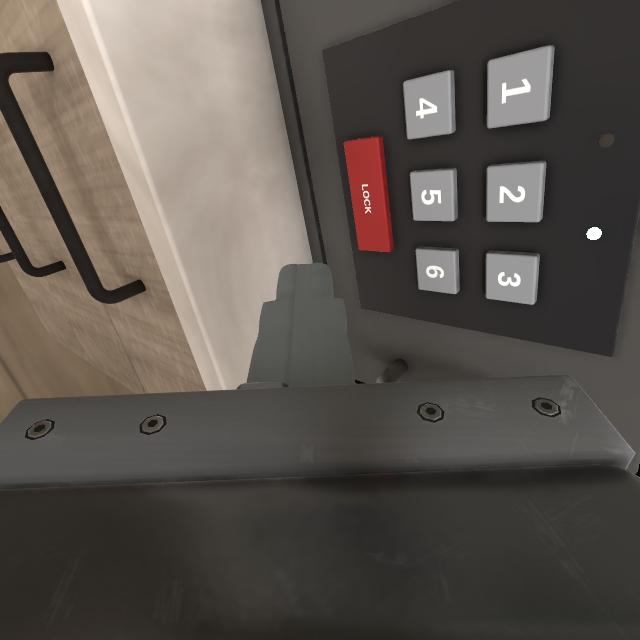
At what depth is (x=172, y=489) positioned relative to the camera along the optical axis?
60 millimetres

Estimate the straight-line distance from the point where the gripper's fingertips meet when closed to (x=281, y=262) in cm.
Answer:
13.8

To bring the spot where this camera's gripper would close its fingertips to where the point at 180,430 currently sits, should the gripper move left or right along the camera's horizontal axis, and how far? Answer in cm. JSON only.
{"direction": "left", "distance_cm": 1.9}

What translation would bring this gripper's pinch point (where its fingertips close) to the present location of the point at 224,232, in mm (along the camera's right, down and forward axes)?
(-56, -42, 92)

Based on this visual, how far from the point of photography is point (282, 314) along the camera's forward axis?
124mm

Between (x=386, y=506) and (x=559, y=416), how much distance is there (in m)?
0.036

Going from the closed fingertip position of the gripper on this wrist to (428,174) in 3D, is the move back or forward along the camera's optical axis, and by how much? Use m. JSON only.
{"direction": "forward", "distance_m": 0.053}

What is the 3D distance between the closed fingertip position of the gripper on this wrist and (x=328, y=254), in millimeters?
147

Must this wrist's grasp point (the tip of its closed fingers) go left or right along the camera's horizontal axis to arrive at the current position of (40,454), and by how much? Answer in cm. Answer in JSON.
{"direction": "left", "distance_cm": 4.2}

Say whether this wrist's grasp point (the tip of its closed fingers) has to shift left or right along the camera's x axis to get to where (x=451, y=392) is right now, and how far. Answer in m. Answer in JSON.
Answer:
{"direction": "right", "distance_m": 0.031}

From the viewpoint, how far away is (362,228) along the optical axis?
0.262m

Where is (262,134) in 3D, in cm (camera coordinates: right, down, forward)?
(-3.8, -12.4, 26.4)

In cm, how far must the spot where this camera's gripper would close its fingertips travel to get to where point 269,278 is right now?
13.2

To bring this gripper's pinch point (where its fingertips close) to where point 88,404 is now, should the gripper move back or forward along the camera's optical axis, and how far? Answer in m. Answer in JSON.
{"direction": "back", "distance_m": 0.086}

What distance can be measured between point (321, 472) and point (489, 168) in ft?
0.607

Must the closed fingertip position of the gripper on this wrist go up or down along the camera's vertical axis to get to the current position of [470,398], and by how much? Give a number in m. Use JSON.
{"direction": "down", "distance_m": 0.029}

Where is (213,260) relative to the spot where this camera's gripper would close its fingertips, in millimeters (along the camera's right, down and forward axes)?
(-63, -24, 89)

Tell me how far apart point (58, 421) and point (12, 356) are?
94.2 cm

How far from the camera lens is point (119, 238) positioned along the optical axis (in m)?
0.316

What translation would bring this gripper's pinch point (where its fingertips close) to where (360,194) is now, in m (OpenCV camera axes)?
(0.032, -0.066, 0.088)
